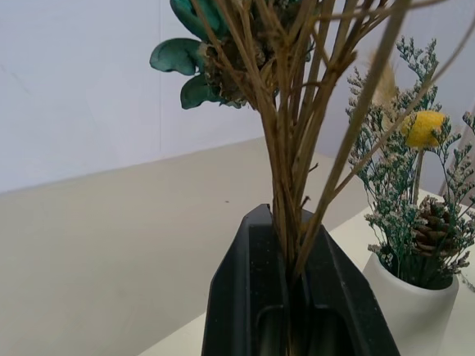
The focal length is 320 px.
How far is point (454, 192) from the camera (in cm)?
20.1
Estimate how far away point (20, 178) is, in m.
0.51
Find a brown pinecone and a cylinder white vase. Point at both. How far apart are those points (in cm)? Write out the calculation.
Brown pinecone: pixel (435, 239), depth ≈ 20.2 cm
Cylinder white vase: pixel (417, 313), depth ≈ 21.1 cm
Offset across the image ≈ 5.1 cm
Depth offset = 21.1 - 20.2 = 0.9 cm
Distance = sqrt(offset across the image^2 + depth offset^2) = sqrt(5.1^2 + 0.9^2) = 5.2 cm
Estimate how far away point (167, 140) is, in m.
0.69
